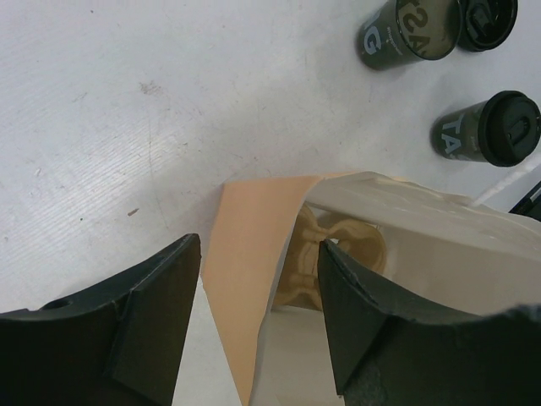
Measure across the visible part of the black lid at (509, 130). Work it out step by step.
Real span ≈ 8.7 cm
Edges: (509, 91), (509, 166)
Span in the image = 166 - 91 = 75 px
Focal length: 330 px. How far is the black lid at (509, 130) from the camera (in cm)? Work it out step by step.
Depth = focal length × real span / span in the image = 330 × 8.7 / 75 = 38.3 cm
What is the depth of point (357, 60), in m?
0.426
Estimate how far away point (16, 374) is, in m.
0.048
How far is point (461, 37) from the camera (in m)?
0.460
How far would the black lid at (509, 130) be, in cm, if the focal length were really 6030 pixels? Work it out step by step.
Depth = focal length × real span / span in the image = 6030 × 8.7 / 75 = 699.5 cm
